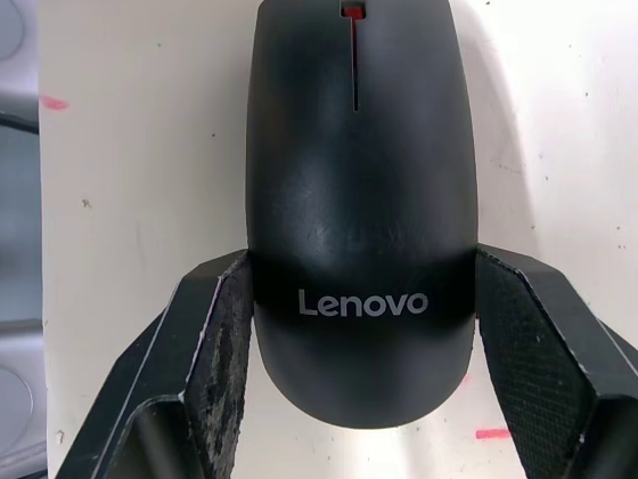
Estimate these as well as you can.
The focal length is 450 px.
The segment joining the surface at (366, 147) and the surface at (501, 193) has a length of 2.3 in.
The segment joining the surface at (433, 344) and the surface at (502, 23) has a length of 4.0 in.
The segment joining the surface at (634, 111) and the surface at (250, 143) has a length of 4.4 in.
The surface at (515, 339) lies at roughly 3.0 in from the camera.
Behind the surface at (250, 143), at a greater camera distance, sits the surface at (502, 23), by 1.1 in.
